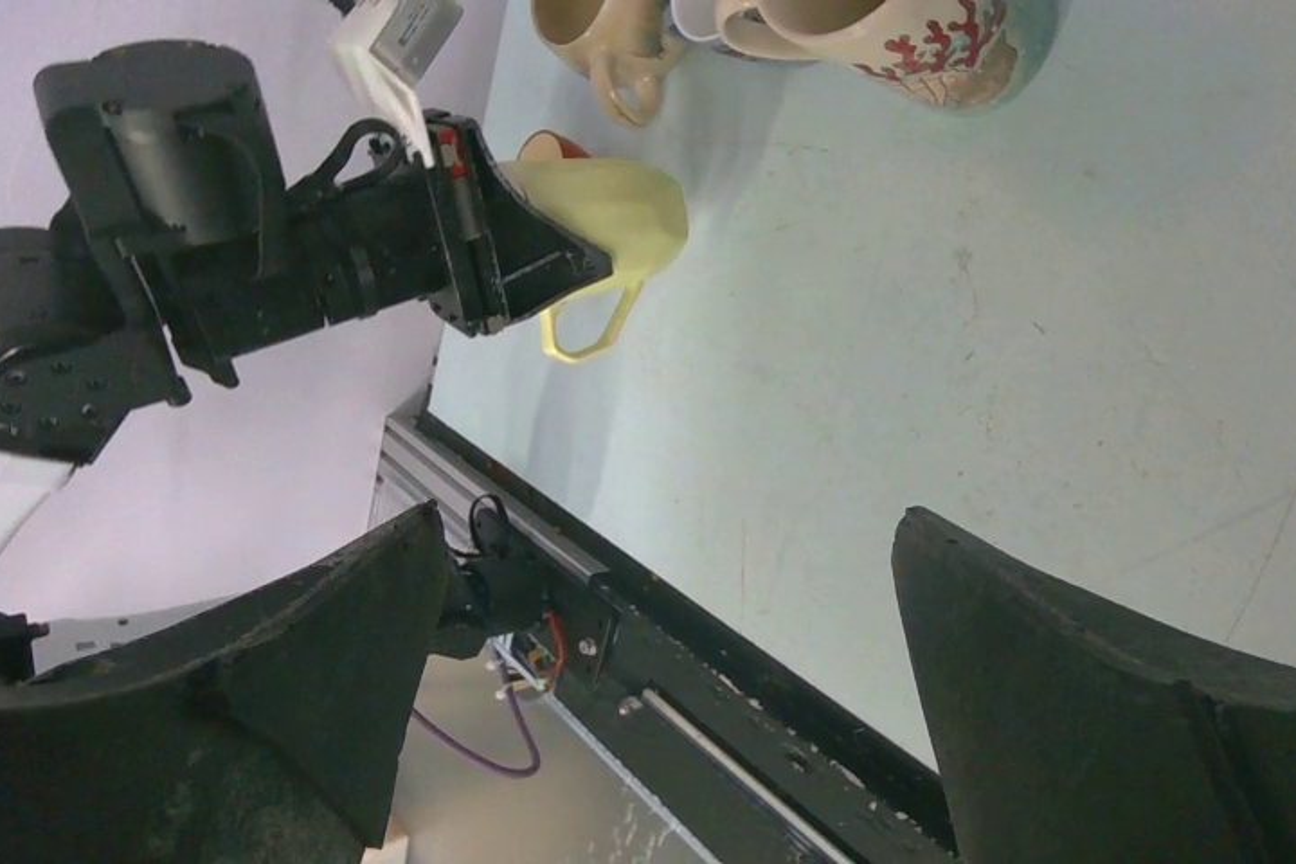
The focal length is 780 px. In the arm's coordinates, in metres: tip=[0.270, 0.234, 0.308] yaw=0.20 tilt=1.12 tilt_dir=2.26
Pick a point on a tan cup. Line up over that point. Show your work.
Tan cup: pixel (926, 45)
Going straight down, the gripper lands at: (1111, 482)
Error right in the image ≈ -0.040 m
Error up in the image ≈ 0.184 m
Image right, in the arm's axes = (cos(yaw), sin(yaw)) = (cos(0.20), sin(0.20)) = (0.980, 0.199)
Image up, in the arm's axes = (-sin(yaw), cos(yaw)) = (-0.199, 0.980)
Move = error right · image right + error up · image up = -0.040 · (0.980, 0.199) + 0.184 · (-0.199, 0.980) = (-0.076, 0.172) m
New position = tip + move = (0.270, 0.234) + (-0.076, 0.172) = (0.194, 0.406) m
Distance to move = √((-0.076)² + 0.172²) = 0.188 m
Lined up already (within 0.02 m)? 0.188 ≥ 0.02, so no
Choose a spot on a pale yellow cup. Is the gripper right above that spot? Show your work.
Pale yellow cup: pixel (614, 198)
Going straight down, the gripper lands at: (1111, 482)
Error right in the image ≈ -0.231 m
Error up in the image ≈ 0.161 m
Image right, in the arm's axes = (cos(yaw), sin(yaw)) = (cos(0.20), sin(0.20)) = (0.980, 0.199)
Image up, in the arm's axes = (-sin(yaw), cos(yaw)) = (-0.199, 0.980)
Move = error right · image right + error up · image up = -0.231 · (0.980, 0.199) + 0.161 · (-0.199, 0.980) = (-0.258, 0.112) m
New position = tip + move = (0.270, 0.234) + (-0.258, 0.112) = (0.012, 0.346) m
Distance to move = √((-0.258)² + 0.112²) = 0.281 m
Lined up (within 0.02 m)? 0.281 ≥ 0.02, so no
